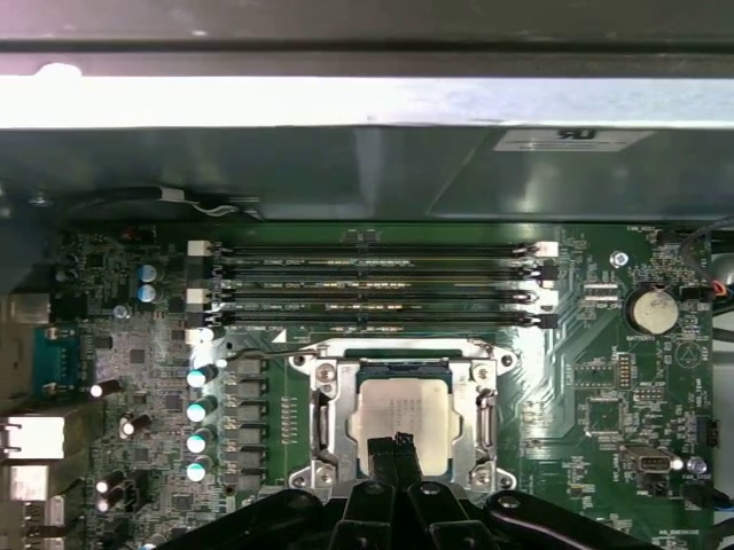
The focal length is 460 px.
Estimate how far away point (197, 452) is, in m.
0.206
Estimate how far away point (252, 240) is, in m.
0.208
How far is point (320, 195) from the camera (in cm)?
16.3
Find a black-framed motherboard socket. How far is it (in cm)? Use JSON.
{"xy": [322, 425], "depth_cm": 20.2}
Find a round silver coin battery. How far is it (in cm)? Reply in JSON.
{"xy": [650, 307], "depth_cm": 20.2}
